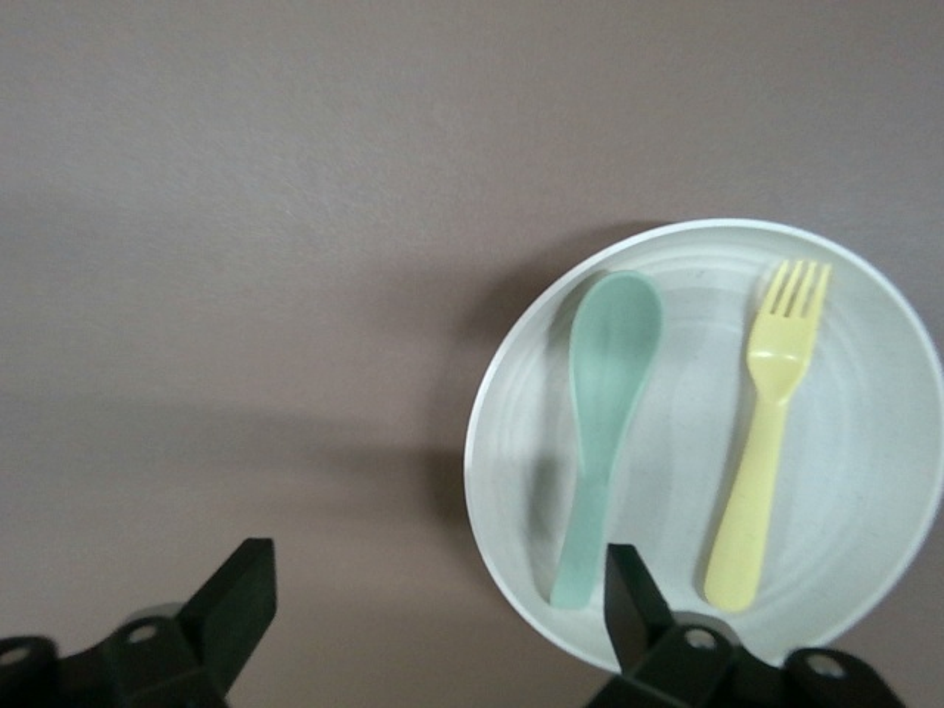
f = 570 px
Which side of the image, right or left, is farther from the fork seen at column 785, row 328? Answer: left
Would denying that the spoon seen at column 617, row 320 is to the right of the fork seen at column 785, row 328 be a mistake? Answer: no
Would the plate seen at column 860, row 480 have to move leftward in the picture to reach its centre? Answer: yes
After spinning the image half a turn, is the handle seen at column 735, row 561 on the right-hand side? Answer: no
